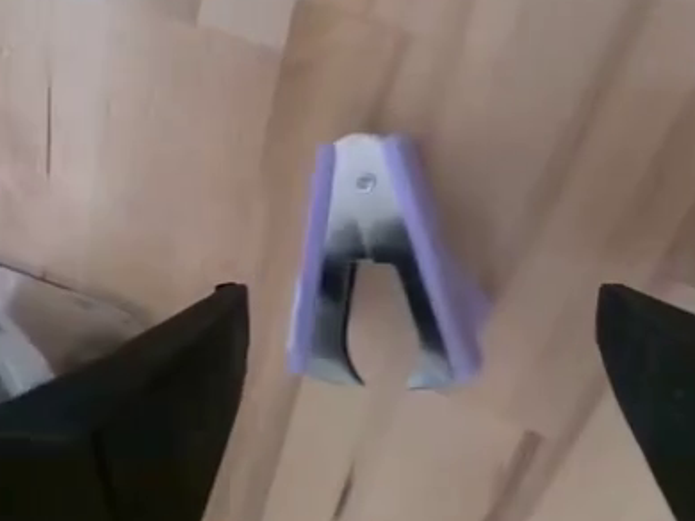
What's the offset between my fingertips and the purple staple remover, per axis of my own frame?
Left by 0.012m / up by 0.011m / forward by 0.018m
